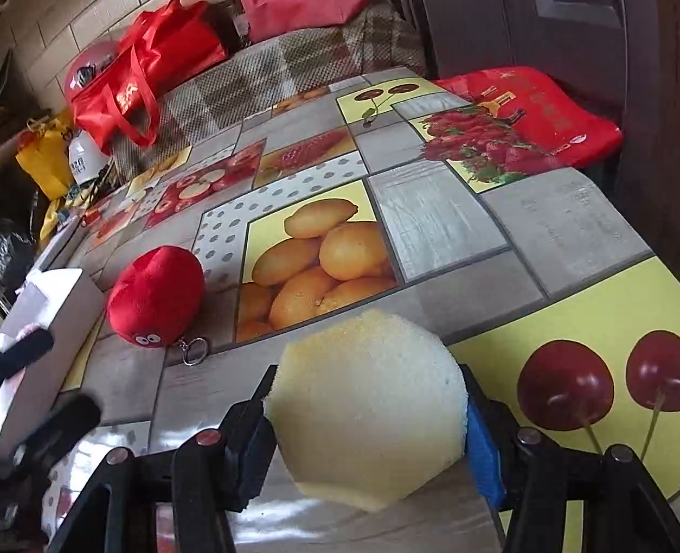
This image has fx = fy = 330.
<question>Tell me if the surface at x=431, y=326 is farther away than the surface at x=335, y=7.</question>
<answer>no</answer>
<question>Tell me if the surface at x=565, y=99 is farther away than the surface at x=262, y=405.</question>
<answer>yes</answer>
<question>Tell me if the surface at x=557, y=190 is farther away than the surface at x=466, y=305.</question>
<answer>yes</answer>
